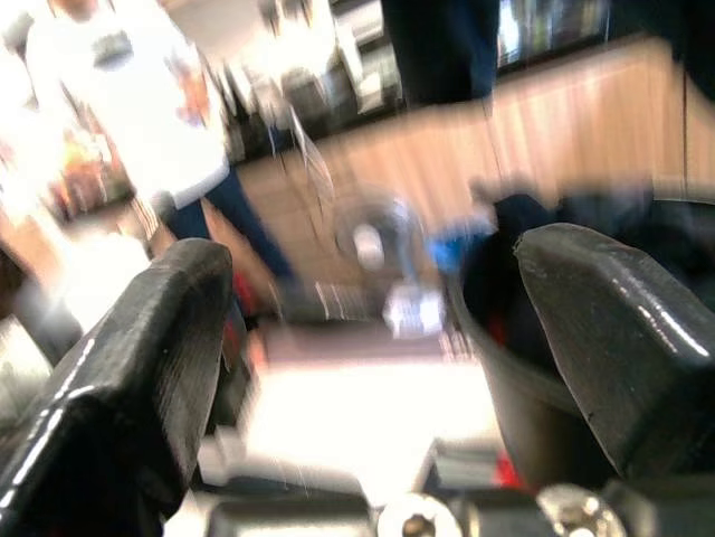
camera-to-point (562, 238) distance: 8.5 centimeters
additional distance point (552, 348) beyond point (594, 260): 2.1 centimeters
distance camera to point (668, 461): 6.3 centimeters
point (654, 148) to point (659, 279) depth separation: 89.5 centimeters
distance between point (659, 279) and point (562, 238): 2.0 centimeters
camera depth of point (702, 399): 5.7 centimeters
